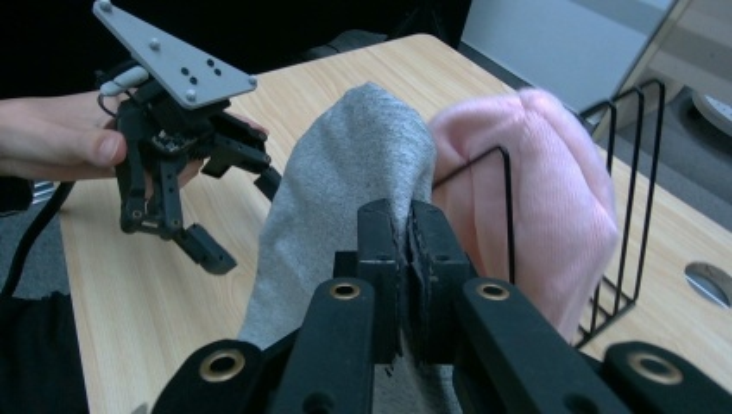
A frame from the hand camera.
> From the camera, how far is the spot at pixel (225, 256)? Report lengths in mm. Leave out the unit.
243
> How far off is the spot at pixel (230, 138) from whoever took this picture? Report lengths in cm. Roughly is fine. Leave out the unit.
29
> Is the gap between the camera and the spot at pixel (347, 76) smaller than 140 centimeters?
Yes.
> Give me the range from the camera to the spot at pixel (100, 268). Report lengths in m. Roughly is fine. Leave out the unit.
0.33
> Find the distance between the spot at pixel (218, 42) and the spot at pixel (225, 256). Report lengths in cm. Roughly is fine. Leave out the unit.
130
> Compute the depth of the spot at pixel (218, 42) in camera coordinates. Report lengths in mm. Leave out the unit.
1312
